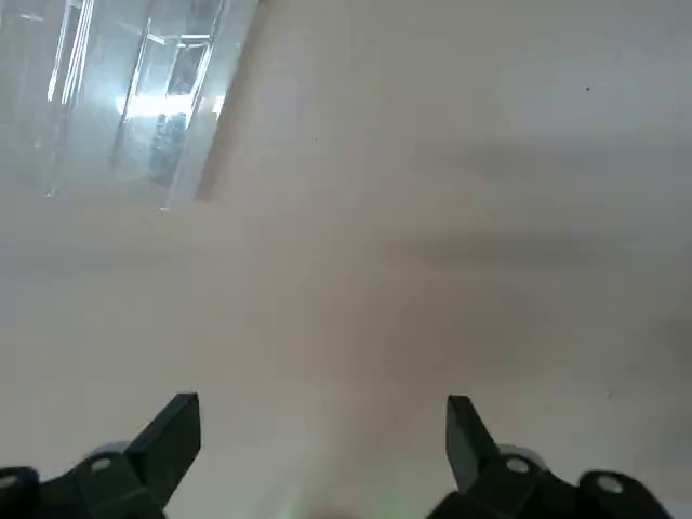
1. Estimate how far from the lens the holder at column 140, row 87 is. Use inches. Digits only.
18.2
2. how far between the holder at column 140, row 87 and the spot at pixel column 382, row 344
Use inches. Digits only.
16.5
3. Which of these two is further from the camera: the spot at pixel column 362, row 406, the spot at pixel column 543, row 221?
spot at pixel column 362, row 406
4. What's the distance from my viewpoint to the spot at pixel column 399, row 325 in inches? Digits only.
21.3
